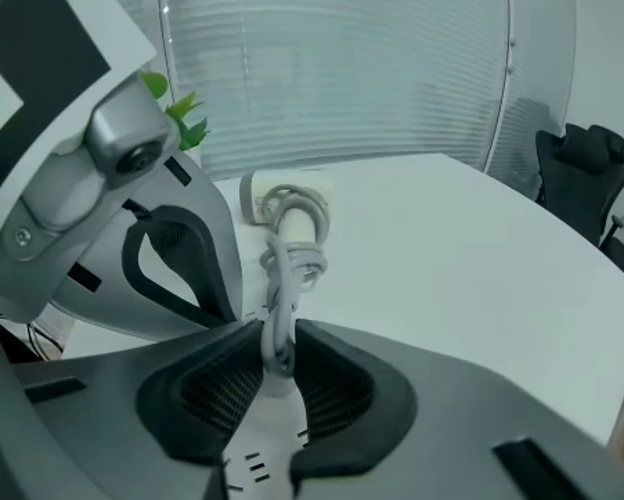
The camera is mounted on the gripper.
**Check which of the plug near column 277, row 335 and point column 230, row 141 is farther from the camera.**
point column 230, row 141

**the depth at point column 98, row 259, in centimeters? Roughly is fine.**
about 6 cm

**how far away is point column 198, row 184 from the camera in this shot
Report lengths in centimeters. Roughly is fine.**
about 10 cm

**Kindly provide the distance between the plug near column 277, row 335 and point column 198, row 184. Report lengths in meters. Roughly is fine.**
about 0.09 m

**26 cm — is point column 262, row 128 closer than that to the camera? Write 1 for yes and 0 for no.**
0

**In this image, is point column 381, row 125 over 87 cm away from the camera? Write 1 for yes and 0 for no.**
0

